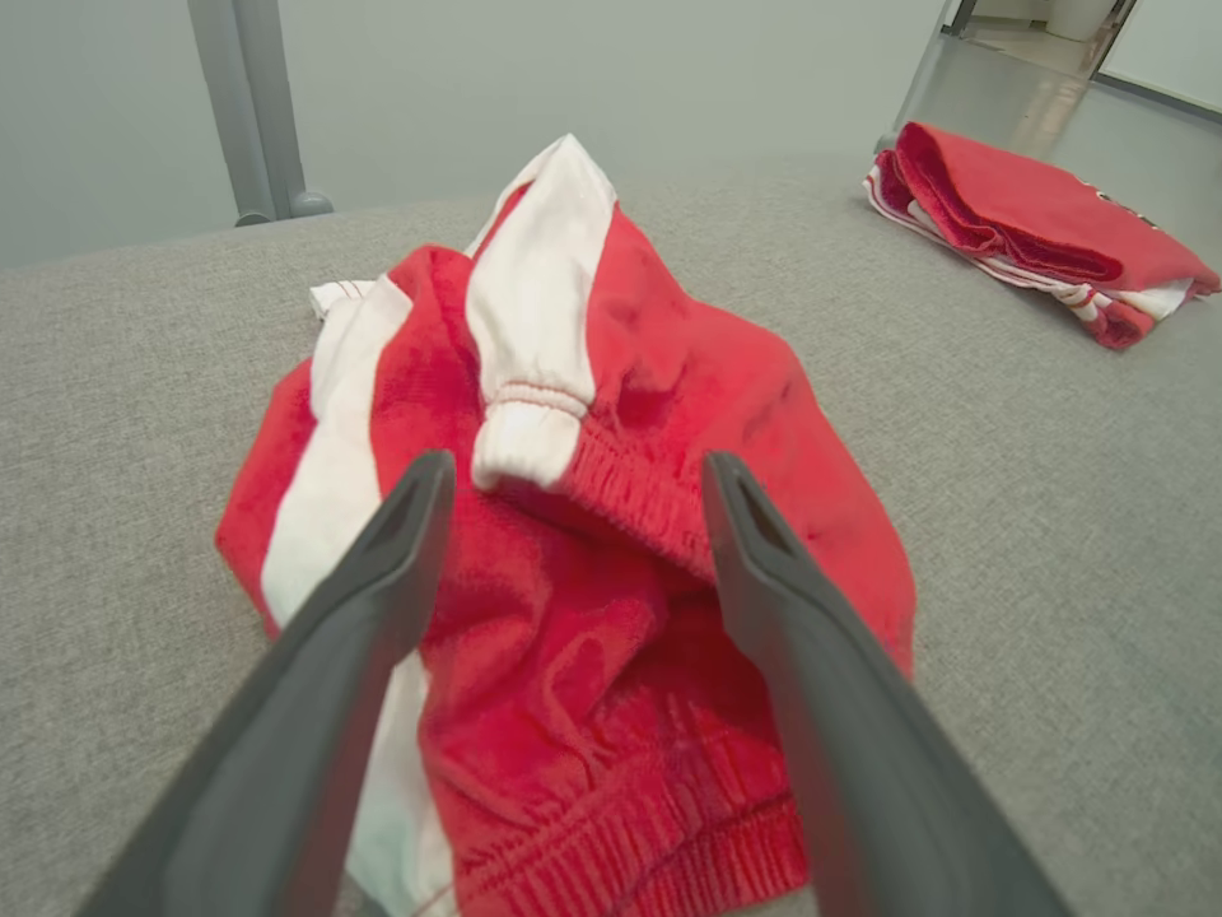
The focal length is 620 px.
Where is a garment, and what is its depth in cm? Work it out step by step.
Position in the image: (1043, 231)
Endpoints: (896, 146), (1173, 310)
Span in pixels = √((1173 − 896)² + (310 − 146)²) = 322 px
Physical span ≈ 17.3 cm
Depth = focal length × physical span ÷ span in pixels = 620 × 17.3 ÷ 322 = 33.3 cm
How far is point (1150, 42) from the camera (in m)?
2.641
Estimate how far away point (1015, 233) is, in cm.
34.1
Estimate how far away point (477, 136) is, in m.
0.676
